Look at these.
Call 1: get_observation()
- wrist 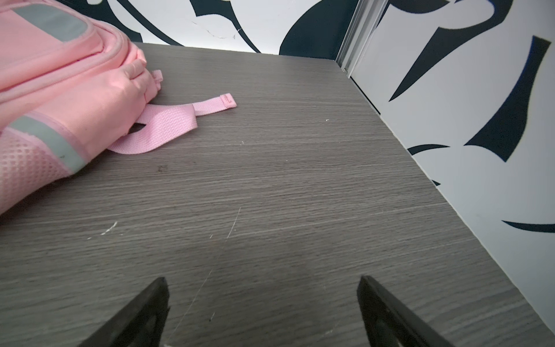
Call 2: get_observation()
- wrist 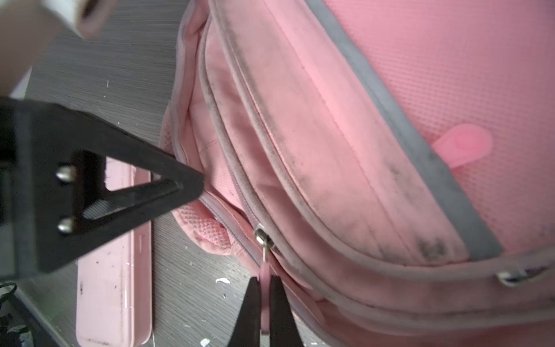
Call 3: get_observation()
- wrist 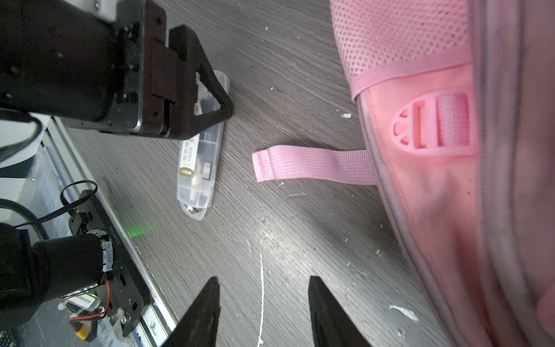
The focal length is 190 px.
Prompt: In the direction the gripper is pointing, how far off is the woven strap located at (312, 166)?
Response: 0.075 m

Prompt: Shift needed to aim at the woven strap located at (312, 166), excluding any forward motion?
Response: Right by 0.038 m / up by 0.025 m

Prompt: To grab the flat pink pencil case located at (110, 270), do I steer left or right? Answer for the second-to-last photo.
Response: Left

